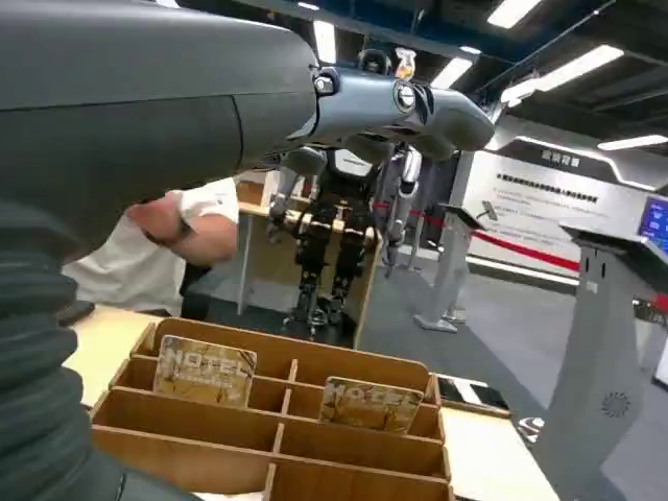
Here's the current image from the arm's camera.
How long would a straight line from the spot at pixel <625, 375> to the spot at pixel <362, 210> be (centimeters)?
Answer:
I'd say 133.3 cm.
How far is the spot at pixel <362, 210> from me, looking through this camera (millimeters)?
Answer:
2204 mm or so.
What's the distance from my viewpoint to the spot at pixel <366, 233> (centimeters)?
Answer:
Approximately 223.0 cm.
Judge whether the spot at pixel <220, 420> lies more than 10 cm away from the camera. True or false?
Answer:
true
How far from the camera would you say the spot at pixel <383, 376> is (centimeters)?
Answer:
I'd say 30.1 cm.
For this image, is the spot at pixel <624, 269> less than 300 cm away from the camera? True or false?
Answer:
true
